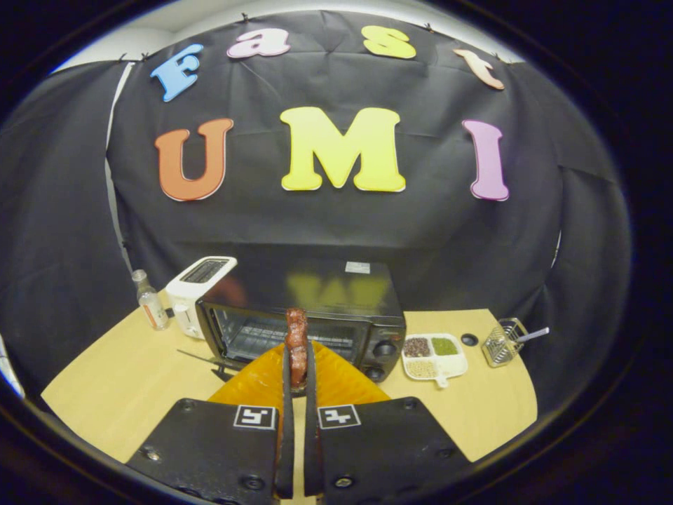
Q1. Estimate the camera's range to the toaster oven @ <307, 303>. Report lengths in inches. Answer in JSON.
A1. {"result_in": 13}

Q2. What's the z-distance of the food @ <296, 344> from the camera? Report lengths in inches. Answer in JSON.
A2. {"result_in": 5}

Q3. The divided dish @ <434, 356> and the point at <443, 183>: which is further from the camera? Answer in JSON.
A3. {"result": "point at <443, 183>"}

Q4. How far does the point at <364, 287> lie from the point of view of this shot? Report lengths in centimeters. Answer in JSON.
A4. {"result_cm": 39}

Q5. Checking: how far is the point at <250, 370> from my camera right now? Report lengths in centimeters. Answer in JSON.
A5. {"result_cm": 9}

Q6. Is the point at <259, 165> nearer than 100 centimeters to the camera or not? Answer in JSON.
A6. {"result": true}

